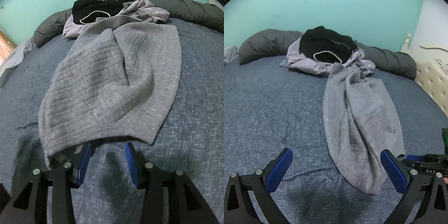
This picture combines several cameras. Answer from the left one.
How far is the grey garment at [108, 86] from me, looking through this camera? No need to be exact. -> roughly 17 cm
The point at [111, 56]: less than 9.5 cm from camera? -> no
Q: distance between the grey garment at [108, 86] and the point at [51, 43]? No need to be exact. -> roughly 77 cm
Report the depth value at the point at [51, 43]. No need to be exact. -> roughly 58 cm
What's the distance to the point at [58, 70] from the camera position? No need to be exact. -> roughly 17 cm
the point at [97, 97] further than 40 cm from cam -> no
